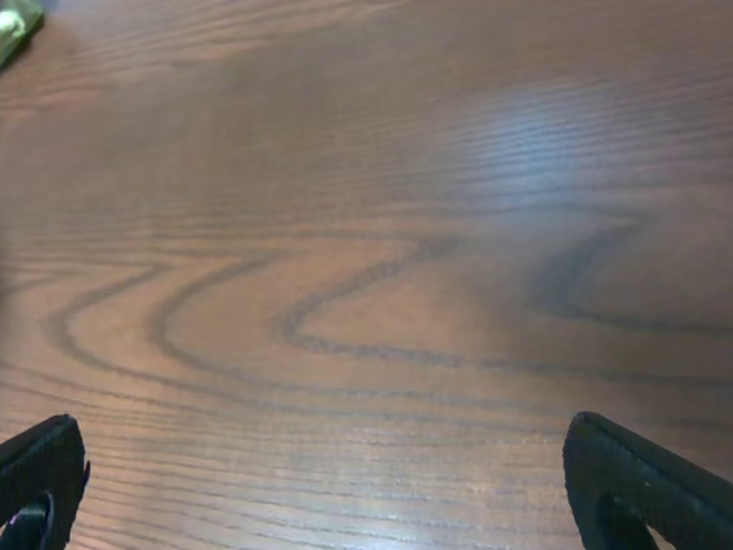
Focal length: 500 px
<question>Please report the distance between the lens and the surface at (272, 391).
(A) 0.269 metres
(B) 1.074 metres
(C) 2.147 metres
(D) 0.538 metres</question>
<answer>(A) 0.269 metres</answer>
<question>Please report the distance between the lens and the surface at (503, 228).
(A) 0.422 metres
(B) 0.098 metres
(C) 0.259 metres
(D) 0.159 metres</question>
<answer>(C) 0.259 metres</answer>
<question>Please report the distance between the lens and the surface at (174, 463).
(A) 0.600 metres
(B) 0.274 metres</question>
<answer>(B) 0.274 metres</answer>
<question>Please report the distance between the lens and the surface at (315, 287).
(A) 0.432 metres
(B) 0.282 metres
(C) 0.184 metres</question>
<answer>(B) 0.282 metres</answer>
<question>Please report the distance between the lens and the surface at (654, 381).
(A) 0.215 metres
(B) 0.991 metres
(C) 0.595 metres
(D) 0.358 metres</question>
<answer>(A) 0.215 metres</answer>
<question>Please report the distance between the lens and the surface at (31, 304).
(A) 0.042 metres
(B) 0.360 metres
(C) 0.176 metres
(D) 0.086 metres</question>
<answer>(B) 0.360 metres</answer>
